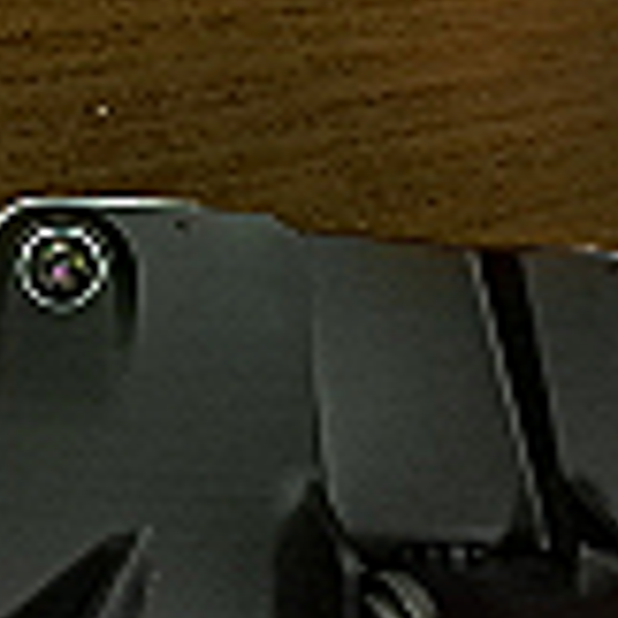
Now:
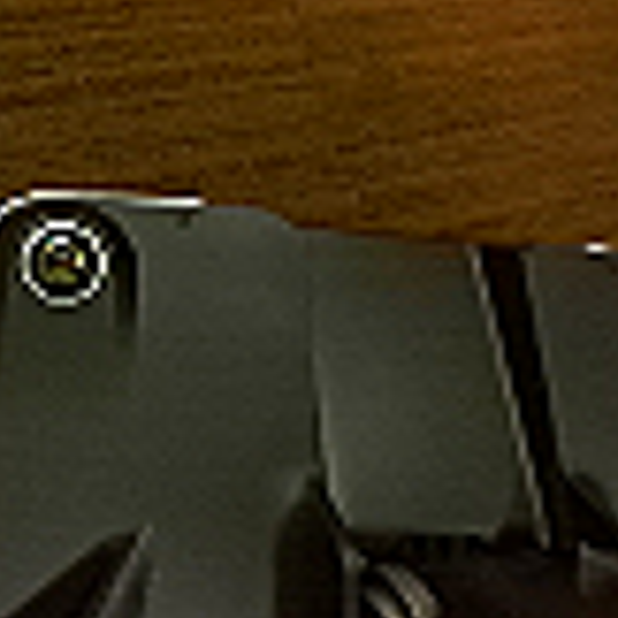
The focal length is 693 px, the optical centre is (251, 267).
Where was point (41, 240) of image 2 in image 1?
[40, 246]
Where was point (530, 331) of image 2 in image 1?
[529, 336]
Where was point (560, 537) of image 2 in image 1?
[560, 539]
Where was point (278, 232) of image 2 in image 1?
[280, 239]
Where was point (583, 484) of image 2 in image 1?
[583, 489]
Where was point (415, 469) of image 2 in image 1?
[415, 473]
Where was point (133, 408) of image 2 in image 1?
[133, 412]
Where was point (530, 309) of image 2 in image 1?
[529, 313]
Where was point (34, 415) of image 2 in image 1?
[34, 419]
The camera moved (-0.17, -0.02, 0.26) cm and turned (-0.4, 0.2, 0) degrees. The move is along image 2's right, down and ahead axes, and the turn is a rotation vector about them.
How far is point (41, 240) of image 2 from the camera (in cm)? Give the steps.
Same point in image 1: (40, 246)
Lens distortion: small
Without the rotation = (40, 246) rotated by (0.4, -0.2, 0) degrees = (37, 241)
Shift in x = 37 - 41 = -4 px, too small to triangulate
Estimated depth ≈ 45.6 cm
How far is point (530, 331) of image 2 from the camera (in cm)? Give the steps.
Same point in image 1: (529, 336)
Lens distortion: small
Without the rotation = (529, 336) rotated by (0.4, -0.2, 0) degrees = (526, 331)
Shift in x = 526 - 530 = -4 px, too small to triangulate
Estimated depth ≈ 55.8 cm
